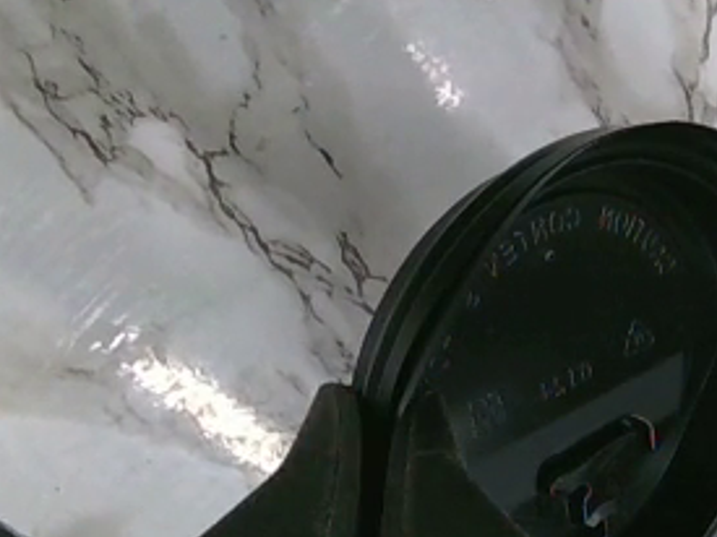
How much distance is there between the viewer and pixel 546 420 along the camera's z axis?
161 millimetres

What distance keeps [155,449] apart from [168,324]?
3.2 centimetres

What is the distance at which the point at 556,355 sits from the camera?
0.522ft

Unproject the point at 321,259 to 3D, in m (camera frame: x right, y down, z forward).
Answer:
(-0.008, -0.002, 0.244)

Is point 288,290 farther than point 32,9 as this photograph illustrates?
Yes

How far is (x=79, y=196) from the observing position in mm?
225

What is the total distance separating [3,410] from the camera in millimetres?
235

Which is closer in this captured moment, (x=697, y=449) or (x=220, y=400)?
(x=697, y=449)

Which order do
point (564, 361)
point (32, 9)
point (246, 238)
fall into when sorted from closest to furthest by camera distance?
1. point (564, 361)
2. point (32, 9)
3. point (246, 238)

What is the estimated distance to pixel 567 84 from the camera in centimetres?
24.8

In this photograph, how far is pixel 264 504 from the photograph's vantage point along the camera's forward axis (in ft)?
0.33

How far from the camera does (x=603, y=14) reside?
0.803 ft

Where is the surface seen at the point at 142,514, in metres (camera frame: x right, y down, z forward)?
(-0.052, 0.060, 0.251)

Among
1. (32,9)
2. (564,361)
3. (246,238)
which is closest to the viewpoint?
(564,361)

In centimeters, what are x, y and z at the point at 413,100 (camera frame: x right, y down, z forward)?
(1.3, -3.9, 23.8)

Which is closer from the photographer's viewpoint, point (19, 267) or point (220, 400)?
point (19, 267)

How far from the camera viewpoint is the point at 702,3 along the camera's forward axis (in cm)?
25.1

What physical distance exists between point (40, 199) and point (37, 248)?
11 mm

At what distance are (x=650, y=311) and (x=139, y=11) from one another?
0.12 meters

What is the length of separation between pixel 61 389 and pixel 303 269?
6.1 centimetres

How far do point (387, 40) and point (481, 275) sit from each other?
101 millimetres

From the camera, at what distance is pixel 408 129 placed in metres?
0.24

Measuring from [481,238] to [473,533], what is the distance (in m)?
0.05
